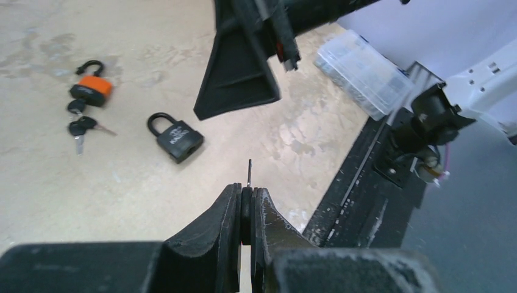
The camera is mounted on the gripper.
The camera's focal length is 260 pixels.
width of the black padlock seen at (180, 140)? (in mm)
I'd estimate 51 mm.

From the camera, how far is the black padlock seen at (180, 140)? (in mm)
393 mm from the camera.

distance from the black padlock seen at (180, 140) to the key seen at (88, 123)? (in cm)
That's roughly 13.9 cm.

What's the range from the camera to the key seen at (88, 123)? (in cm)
Roughly 38.9 cm.

